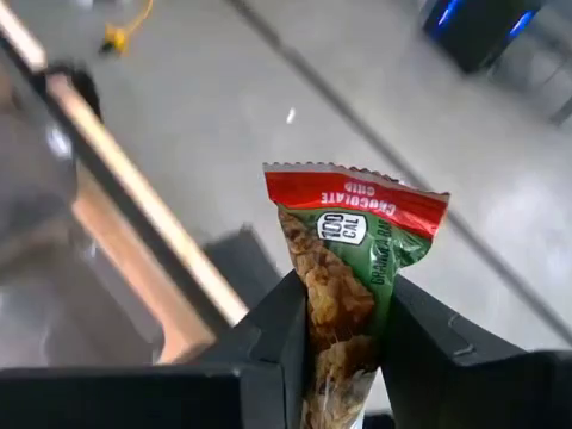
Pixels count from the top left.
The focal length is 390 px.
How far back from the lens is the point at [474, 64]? 2.43 m.
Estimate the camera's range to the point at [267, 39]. 2.16 m.
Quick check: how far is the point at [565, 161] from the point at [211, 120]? 2.03 m.
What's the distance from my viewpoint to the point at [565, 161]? 2.20 m.
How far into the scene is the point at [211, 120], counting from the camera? 1.75 m.
